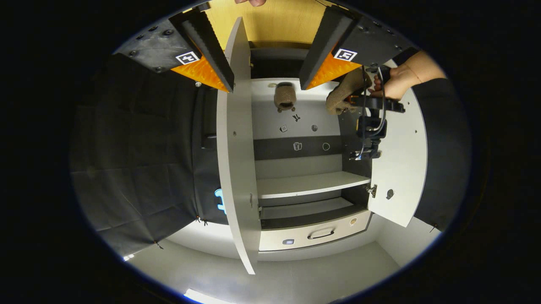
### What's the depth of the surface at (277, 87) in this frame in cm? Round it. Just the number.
50

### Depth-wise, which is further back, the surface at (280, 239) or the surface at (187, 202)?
surface at (187, 202)

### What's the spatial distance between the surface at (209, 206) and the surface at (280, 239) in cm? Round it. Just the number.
94

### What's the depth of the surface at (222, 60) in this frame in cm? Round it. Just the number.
9

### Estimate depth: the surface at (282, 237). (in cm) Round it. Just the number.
41

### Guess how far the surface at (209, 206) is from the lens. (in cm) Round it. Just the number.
110

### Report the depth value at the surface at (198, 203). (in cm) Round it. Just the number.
111

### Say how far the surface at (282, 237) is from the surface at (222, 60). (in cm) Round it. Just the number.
58

